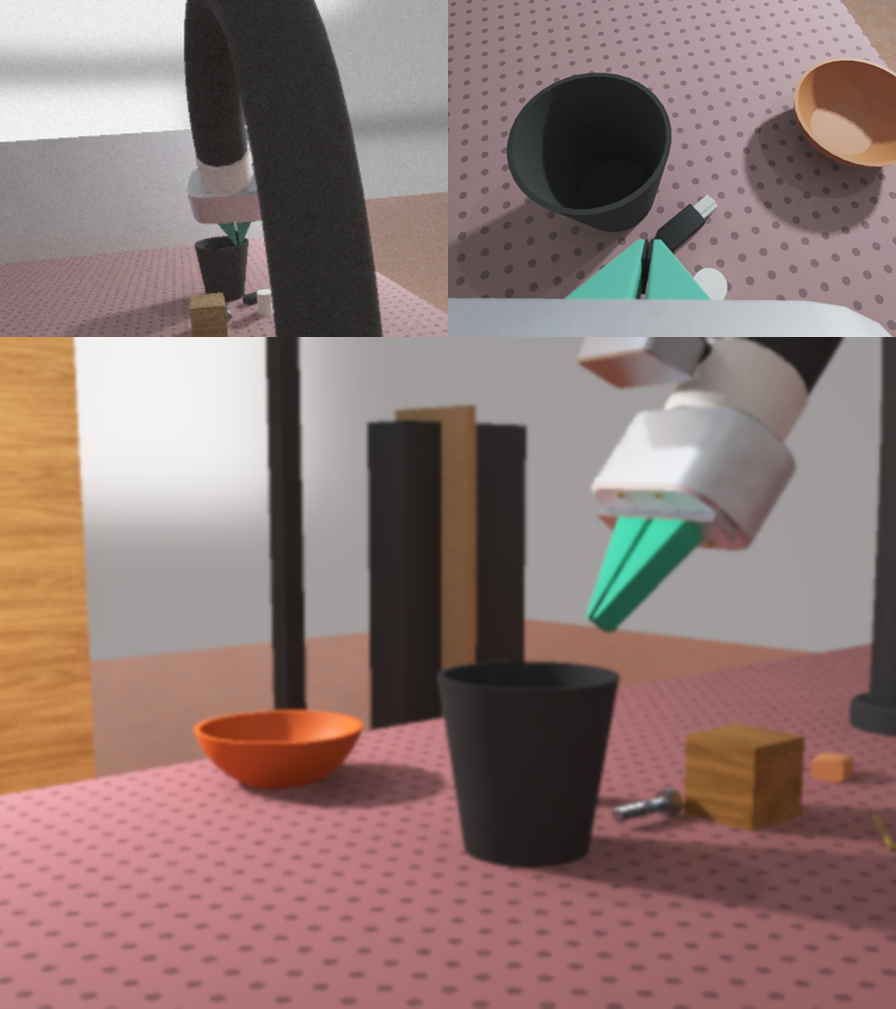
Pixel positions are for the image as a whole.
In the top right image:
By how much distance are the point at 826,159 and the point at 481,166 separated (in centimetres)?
28.9

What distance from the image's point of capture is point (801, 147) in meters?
0.272

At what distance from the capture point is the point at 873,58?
315mm

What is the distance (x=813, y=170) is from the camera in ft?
0.862

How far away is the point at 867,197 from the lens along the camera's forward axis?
9.96 inches

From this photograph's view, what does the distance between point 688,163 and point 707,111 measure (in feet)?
0.182

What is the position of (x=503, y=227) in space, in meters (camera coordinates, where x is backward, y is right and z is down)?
(-0.242, -0.129, 0.045)

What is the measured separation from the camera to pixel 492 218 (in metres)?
0.245

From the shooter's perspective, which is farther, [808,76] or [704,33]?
[704,33]

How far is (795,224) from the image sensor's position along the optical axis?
243 mm

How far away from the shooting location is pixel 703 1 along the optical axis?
1.149ft

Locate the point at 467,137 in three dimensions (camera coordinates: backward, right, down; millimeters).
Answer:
(-275, -178, -26)

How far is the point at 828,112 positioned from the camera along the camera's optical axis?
283 mm

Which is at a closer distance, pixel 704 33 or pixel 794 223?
pixel 794 223

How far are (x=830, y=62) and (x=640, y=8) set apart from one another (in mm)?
204

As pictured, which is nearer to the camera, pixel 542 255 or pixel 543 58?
pixel 542 255

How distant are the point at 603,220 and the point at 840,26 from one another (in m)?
0.321
